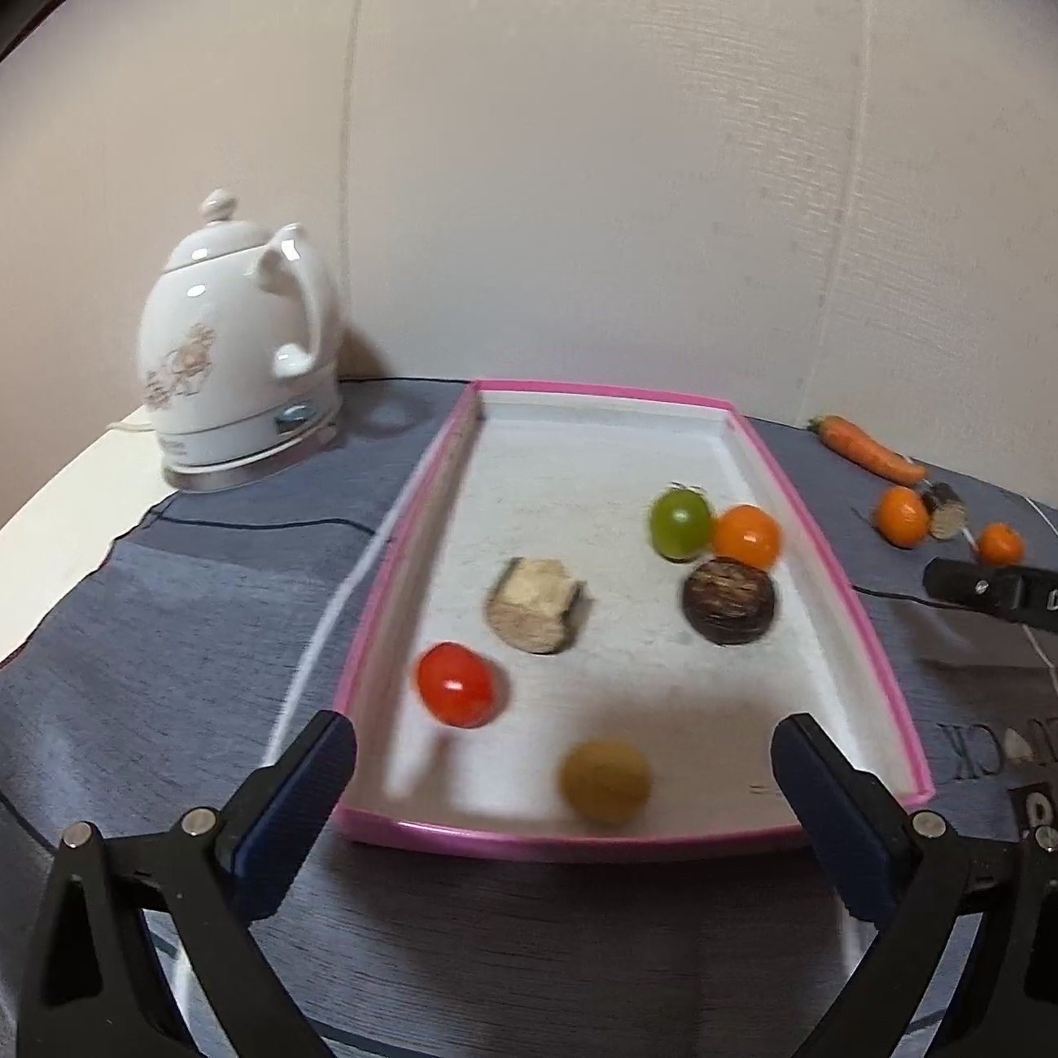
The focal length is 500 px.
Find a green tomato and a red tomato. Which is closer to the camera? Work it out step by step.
Green tomato: pixel (678, 516), depth ≈ 22.8 cm
Red tomato: pixel (452, 677), depth ≈ 15.5 cm
Comparison: 15.5 < 22.8
Closer: red tomato
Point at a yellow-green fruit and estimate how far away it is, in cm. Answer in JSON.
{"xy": [605, 780], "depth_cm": 13.5}
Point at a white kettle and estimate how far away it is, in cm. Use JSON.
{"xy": [239, 336], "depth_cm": 22.7}
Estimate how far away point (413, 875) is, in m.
0.124
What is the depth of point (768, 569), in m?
0.226
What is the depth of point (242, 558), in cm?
21.3
